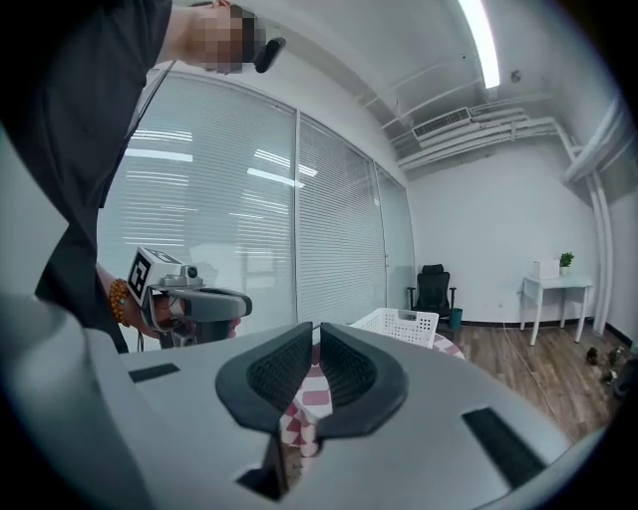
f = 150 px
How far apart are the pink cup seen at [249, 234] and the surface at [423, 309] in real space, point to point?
This image doesn't seem to have a pink cup in it.
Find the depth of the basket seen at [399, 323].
around 0.58 m
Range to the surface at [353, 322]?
around 1.19 m
